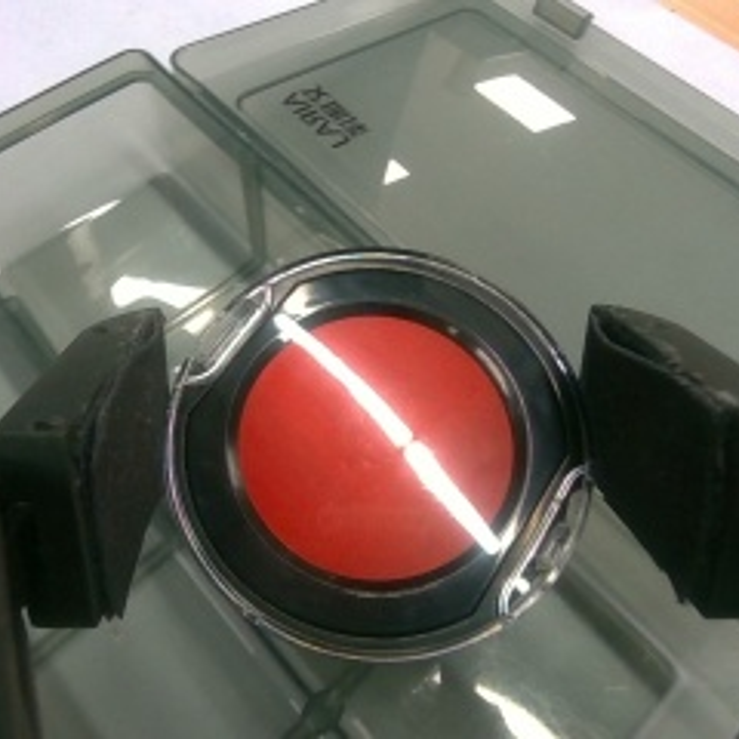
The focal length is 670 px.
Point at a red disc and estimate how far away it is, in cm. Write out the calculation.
Pixel: (374, 438)
Opposite edges: (238, 448), (512, 448)
Span in the image = 512 - 238 = 274 px
True span ~ 3.5 cm
Distance = focal length * true span / span in the image = 670 * 3.5 / 274 = 8.6 cm
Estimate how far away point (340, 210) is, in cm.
19.8
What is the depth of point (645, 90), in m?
0.223
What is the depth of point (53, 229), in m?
0.195
